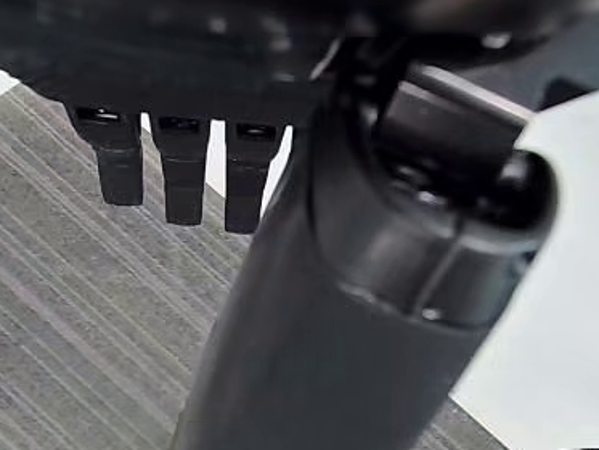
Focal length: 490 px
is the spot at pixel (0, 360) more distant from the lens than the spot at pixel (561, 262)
yes
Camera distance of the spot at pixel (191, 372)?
~60.5 centimeters
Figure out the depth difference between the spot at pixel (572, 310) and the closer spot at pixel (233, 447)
~38.0 centimeters
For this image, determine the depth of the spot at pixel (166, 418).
~57.6 centimeters
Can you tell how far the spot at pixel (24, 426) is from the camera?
~52.3 centimeters
